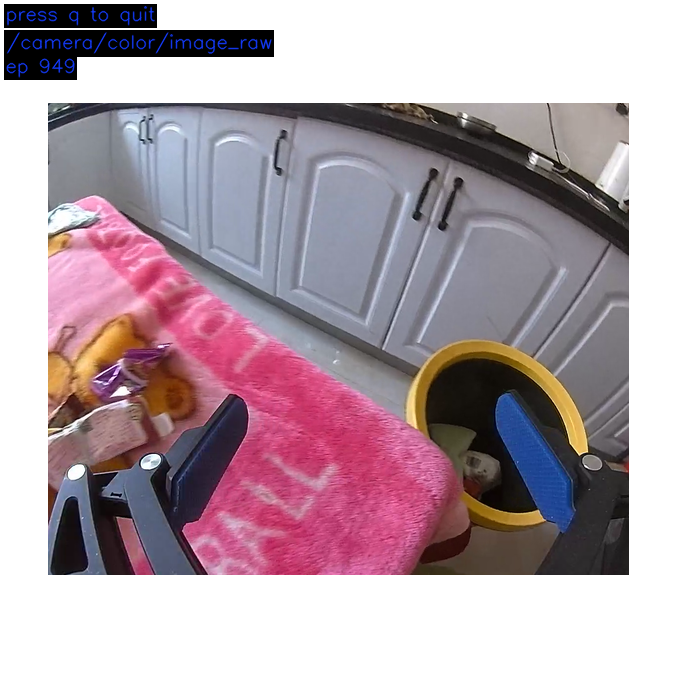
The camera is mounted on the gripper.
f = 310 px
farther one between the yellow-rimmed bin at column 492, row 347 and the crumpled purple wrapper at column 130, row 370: yellow-rimmed bin
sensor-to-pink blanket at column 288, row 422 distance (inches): 9.2
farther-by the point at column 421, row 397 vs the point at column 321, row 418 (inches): 3.7
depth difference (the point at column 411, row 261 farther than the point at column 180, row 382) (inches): 18.3
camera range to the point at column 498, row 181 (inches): 19.1
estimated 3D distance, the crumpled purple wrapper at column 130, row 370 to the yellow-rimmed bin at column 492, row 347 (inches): 17.4
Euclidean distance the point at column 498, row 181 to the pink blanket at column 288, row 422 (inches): 22.6
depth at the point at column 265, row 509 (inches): 7.2
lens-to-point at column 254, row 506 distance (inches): 7.2
